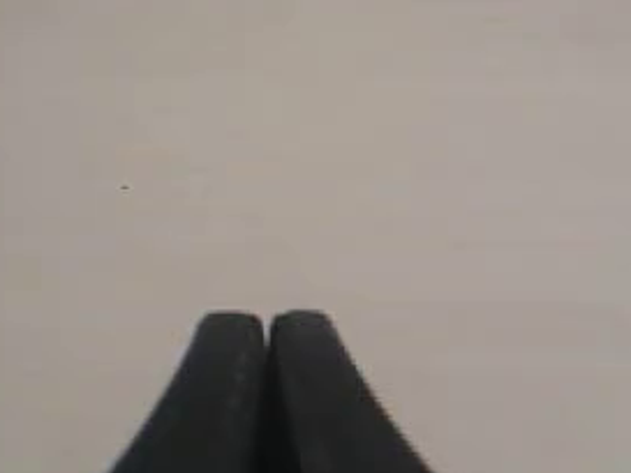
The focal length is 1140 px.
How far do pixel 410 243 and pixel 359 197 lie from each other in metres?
0.04

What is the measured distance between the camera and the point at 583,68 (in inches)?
23.32

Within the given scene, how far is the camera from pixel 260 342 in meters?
0.11

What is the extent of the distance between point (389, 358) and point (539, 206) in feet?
0.39

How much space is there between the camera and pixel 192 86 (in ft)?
1.85

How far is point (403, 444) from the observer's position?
3.70 inches

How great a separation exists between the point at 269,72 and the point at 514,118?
126mm

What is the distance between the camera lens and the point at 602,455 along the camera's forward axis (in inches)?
15.25

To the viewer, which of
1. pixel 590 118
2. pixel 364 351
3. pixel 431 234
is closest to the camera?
pixel 364 351

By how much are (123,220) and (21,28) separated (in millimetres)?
188

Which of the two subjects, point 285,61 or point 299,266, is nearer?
point 299,266

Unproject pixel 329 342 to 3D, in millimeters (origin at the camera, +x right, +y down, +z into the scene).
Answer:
(1, 10, 109)

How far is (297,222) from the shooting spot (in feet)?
1.57

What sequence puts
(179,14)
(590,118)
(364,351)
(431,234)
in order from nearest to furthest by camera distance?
(364,351) < (431,234) < (590,118) < (179,14)

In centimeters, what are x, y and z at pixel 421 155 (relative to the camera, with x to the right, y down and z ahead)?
(4.9, -3.7, 52.2)

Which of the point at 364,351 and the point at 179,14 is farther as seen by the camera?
the point at 179,14

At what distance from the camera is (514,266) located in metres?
0.46

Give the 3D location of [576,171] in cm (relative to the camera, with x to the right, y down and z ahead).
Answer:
(11.6, -2.9, 51.7)

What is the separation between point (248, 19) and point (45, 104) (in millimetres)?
137

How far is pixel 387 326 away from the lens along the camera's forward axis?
431mm

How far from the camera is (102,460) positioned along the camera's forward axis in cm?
37.5
